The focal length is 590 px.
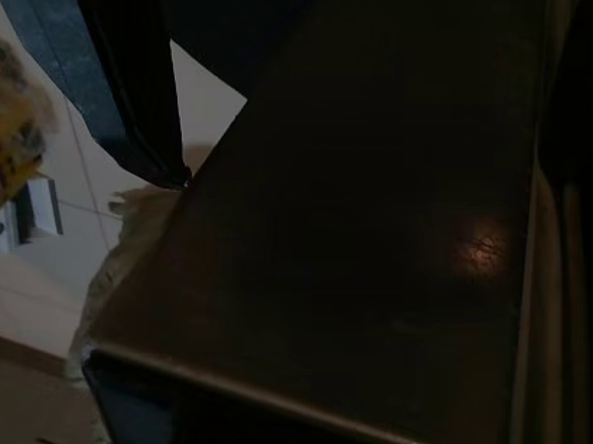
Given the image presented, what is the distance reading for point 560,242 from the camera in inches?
3.57

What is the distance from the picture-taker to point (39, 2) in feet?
0.228

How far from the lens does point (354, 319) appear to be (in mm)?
72

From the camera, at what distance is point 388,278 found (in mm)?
76

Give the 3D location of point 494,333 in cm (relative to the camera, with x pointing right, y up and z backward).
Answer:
(2.4, -1.4, -7.1)

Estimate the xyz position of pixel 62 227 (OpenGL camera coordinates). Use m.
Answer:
(-0.473, -0.010, -1.202)

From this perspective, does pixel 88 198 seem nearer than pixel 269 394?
No

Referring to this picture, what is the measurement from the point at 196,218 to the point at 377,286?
2.6 centimetres

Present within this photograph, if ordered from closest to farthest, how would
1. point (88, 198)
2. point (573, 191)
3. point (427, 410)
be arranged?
point (427, 410)
point (573, 191)
point (88, 198)

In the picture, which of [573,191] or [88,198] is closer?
[573,191]

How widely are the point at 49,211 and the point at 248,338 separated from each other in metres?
1.205

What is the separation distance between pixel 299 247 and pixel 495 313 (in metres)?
0.027

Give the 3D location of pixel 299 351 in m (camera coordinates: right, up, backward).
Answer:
(0.000, -0.015, -0.070)

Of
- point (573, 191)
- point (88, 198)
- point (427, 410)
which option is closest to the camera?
point (427, 410)

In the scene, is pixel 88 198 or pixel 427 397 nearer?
pixel 427 397

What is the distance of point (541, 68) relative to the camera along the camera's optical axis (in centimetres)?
10.4

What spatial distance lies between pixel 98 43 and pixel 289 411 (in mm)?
50

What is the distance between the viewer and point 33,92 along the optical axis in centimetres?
100.3

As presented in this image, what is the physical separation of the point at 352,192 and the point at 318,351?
3.1cm

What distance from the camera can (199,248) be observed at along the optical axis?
0.079 m

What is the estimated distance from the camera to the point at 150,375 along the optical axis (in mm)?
71

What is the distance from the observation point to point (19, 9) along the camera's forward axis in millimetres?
73

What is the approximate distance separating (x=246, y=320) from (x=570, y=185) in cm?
5.9
